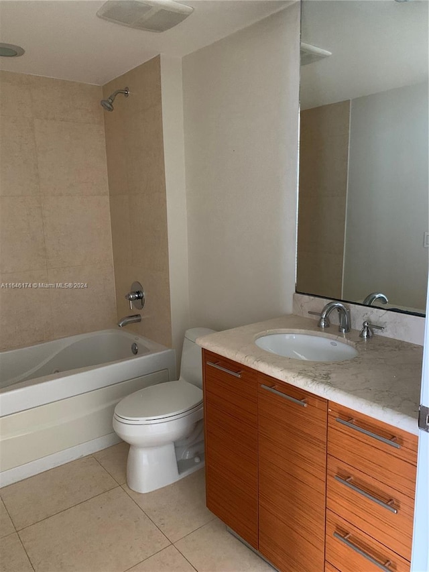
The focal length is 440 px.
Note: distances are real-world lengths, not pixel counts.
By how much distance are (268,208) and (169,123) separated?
96cm

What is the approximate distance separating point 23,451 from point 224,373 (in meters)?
1.36

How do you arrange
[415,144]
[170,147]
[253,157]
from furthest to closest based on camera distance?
[170,147] > [253,157] > [415,144]

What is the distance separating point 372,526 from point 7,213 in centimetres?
281

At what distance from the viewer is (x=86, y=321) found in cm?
344

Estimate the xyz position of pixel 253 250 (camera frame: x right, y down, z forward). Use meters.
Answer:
(0.21, -0.19, 2.40)

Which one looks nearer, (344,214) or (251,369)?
(251,369)

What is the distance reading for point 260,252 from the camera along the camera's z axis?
7.73ft

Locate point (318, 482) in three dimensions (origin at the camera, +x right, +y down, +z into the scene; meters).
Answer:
(0.33, 0.63, 1.41)

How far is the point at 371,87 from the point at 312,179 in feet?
1.45

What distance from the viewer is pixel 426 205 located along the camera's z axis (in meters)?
1.61

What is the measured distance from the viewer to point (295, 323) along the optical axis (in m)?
2.03

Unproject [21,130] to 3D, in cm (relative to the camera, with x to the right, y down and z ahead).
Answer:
(-131, -106, 300)

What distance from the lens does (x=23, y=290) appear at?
3.12 m

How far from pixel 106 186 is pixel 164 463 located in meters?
2.11

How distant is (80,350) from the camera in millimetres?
3297

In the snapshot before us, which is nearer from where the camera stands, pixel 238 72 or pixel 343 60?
pixel 343 60

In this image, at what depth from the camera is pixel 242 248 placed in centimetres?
247

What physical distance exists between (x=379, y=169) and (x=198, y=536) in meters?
1.74

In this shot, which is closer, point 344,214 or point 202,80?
point 344,214

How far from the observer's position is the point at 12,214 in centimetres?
302

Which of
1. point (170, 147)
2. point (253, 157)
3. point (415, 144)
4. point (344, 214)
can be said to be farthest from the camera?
point (170, 147)

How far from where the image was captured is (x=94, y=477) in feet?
7.89
